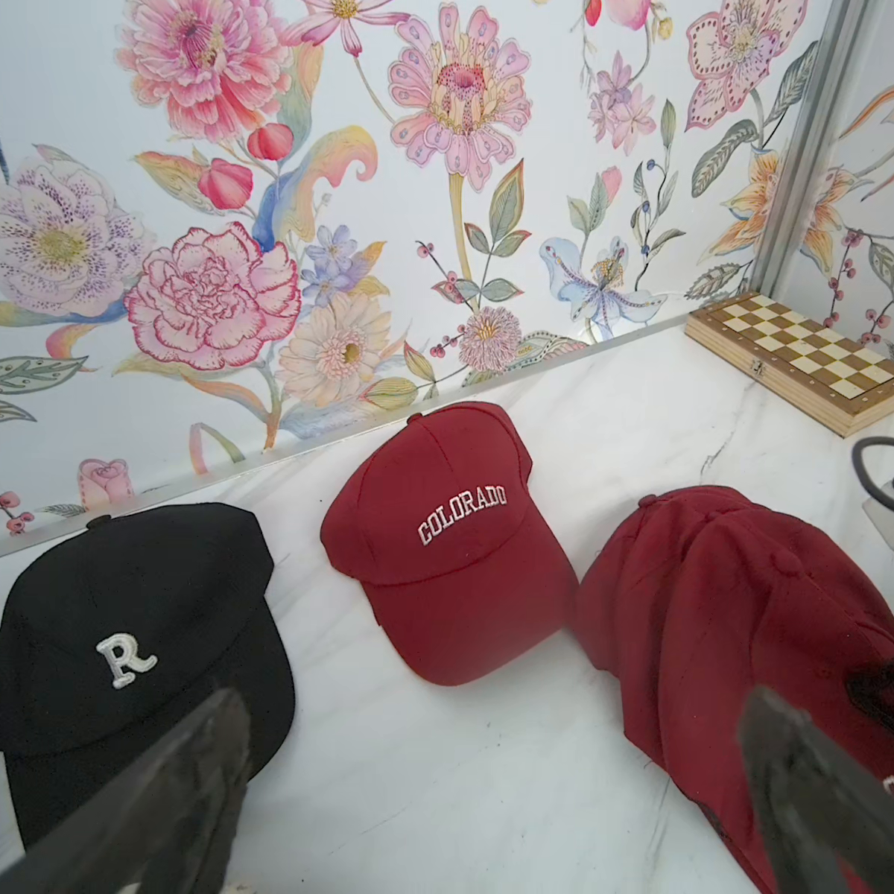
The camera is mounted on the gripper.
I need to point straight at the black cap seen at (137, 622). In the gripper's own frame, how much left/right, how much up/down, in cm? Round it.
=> 23 centimeters to the left, 16 centimeters down.
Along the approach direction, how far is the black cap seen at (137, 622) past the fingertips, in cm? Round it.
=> 18 centimeters.
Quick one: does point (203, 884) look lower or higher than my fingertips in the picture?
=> Lower.
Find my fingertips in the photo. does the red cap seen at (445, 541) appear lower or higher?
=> Higher.
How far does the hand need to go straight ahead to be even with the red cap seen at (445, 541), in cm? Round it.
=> 25 centimeters.
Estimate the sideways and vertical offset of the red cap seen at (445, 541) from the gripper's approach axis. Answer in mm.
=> 39 millimeters to the left, 154 millimeters down.
